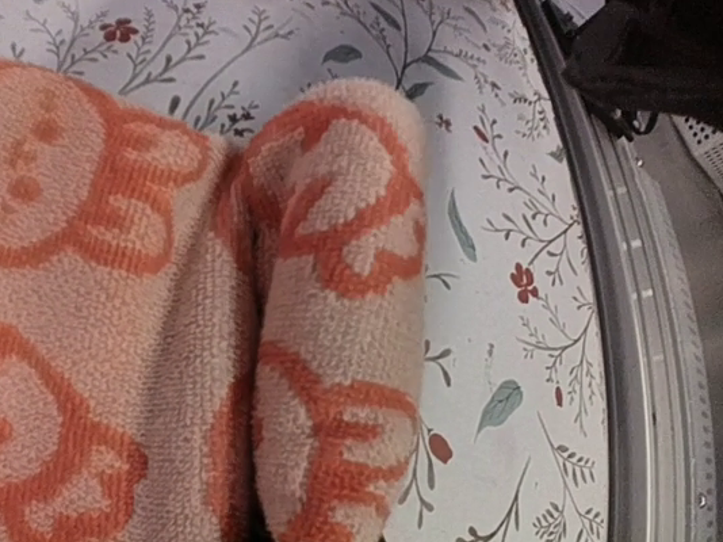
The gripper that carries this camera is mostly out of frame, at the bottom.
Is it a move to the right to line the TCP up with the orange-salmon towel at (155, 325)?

no

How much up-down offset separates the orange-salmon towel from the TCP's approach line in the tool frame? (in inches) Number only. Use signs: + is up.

1.7

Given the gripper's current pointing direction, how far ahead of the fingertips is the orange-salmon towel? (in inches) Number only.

0.7

